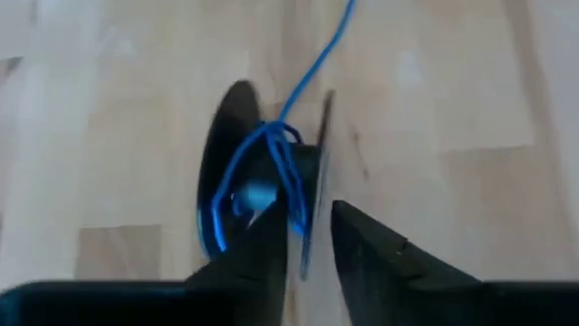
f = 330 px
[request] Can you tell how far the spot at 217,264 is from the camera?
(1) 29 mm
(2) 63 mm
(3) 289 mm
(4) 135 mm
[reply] (2) 63 mm
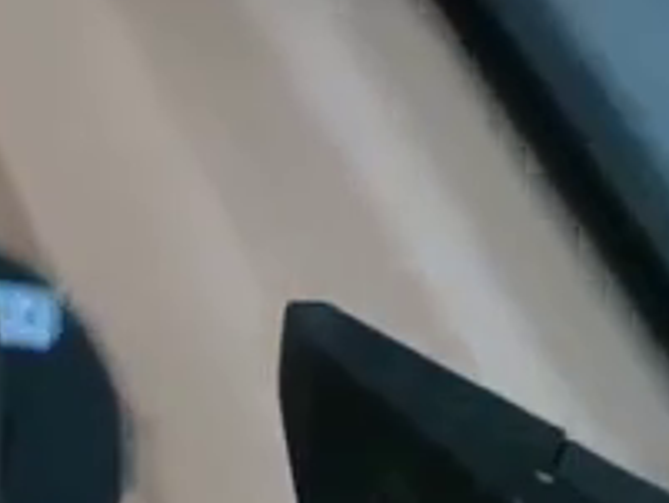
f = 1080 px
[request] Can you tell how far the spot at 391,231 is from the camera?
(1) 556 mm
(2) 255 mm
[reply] (2) 255 mm
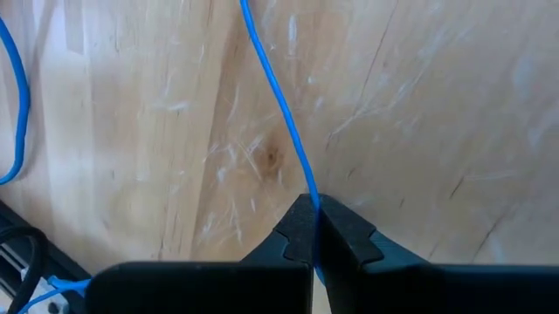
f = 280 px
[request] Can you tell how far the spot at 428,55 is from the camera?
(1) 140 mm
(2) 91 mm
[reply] (2) 91 mm
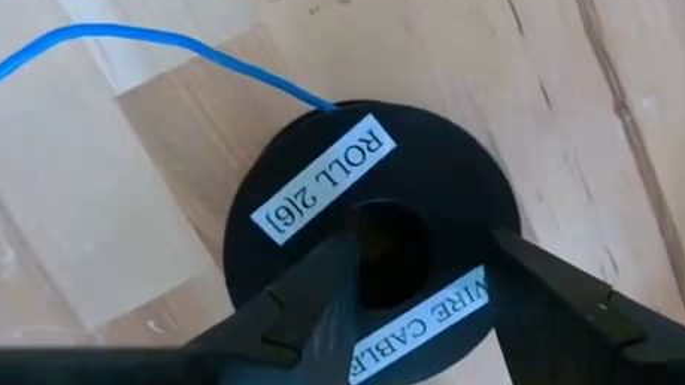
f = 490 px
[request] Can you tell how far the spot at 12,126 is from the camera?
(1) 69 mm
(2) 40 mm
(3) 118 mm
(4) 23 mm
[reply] (3) 118 mm
